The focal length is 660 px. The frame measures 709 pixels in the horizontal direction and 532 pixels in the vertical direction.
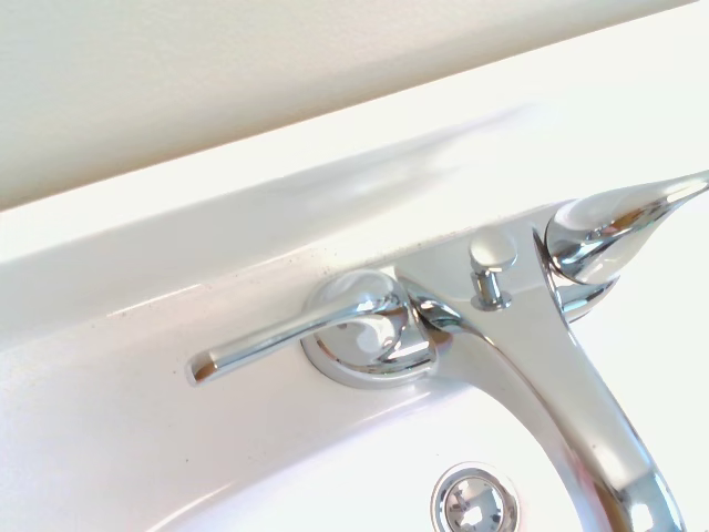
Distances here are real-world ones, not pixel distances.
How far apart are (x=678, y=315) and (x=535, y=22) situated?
0.152 m

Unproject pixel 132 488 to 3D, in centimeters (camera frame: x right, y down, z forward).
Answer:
(-9.1, 8.6, 26.4)

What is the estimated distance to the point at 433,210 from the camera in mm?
300

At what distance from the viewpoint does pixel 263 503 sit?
0.270m

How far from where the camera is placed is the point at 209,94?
24.2 cm

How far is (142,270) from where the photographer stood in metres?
0.258

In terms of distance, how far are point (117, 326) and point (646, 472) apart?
0.207 metres

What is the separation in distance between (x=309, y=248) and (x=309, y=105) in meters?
0.062

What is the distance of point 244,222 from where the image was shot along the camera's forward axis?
25.7cm

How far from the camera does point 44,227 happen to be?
223 millimetres

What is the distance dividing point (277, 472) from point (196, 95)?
0.152 metres

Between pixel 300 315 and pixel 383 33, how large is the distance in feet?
0.375

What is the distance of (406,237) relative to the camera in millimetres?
300

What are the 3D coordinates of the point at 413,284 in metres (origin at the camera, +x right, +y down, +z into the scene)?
(0.020, 0.006, 0.272)

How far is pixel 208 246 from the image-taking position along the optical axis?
262mm

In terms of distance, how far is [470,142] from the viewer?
277 millimetres

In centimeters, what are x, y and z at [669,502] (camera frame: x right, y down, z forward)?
(10.1, 7.7, 22.1)
